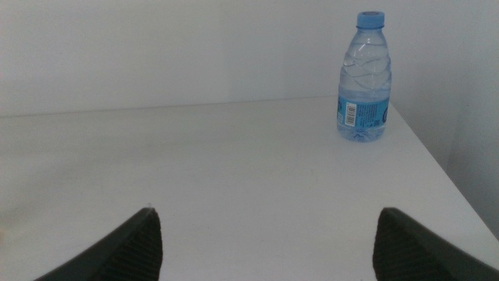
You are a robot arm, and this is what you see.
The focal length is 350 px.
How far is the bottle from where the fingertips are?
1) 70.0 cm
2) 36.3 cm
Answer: 2
